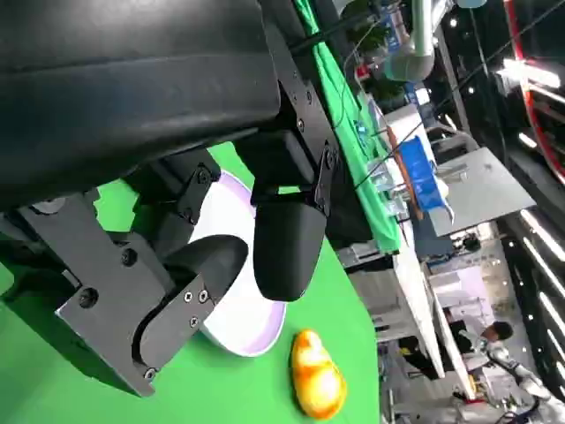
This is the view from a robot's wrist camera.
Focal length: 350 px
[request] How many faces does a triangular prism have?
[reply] Five faces
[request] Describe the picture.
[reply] A black robot gripper hovers over a pale plate on a green surface, beside a golden-brown bread-like item, with a busy, brightly lit room tilted in the background.
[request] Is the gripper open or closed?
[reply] The gripper looks slightly open, with a small gap between its fingers.
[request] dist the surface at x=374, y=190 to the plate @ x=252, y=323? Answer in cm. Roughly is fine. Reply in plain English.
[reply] The segment joining the surface at x=374, y=190 and the plate @ x=252, y=323 has a length of 75 cm.
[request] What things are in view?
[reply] Black gripper, pale plate, bread-like item, green tabletop, cluttered tables, a person, ceiling lights
